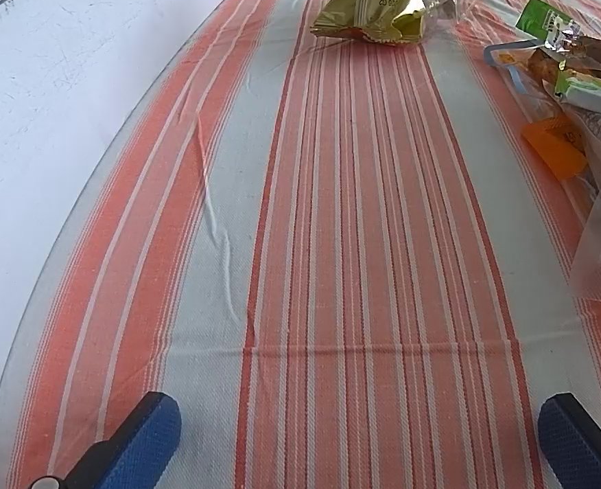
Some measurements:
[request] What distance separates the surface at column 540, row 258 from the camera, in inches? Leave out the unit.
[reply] 5.4
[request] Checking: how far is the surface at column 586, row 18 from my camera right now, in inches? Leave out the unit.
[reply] 12.3
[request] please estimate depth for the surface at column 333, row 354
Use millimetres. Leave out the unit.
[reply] 123
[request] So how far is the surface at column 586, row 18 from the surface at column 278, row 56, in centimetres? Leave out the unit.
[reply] 32.2
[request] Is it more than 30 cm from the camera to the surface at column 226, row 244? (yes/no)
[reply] No
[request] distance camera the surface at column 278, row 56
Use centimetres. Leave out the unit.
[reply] 25.5
